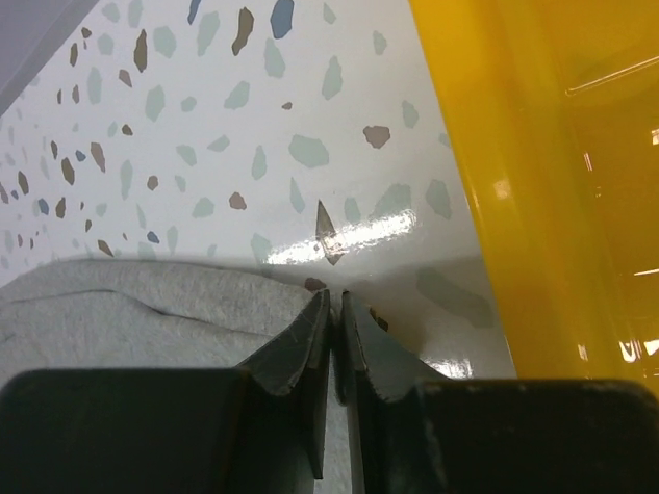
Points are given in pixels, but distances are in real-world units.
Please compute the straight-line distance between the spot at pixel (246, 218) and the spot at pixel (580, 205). 139 mm.
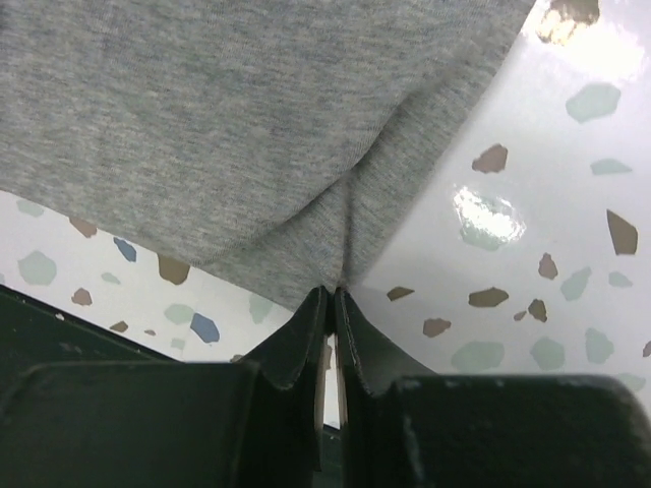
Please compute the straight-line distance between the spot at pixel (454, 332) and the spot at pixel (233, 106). 114 mm.
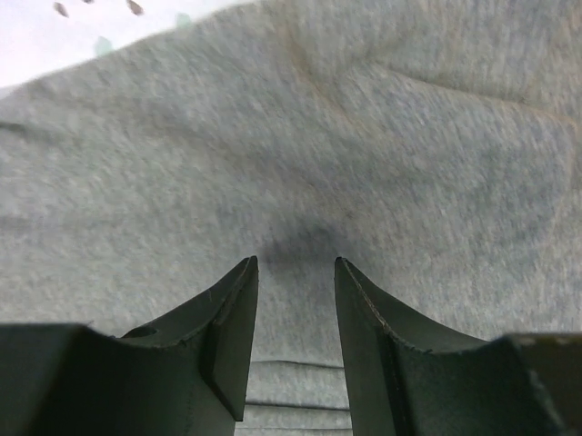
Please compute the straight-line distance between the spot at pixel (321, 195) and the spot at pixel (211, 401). 101 mm.
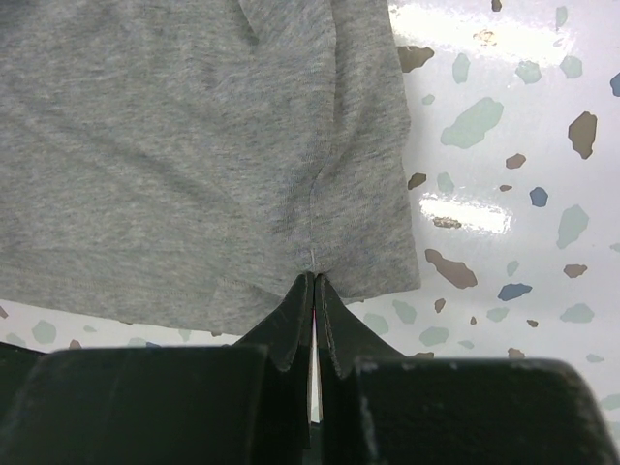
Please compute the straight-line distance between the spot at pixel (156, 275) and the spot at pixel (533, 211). 200 mm.
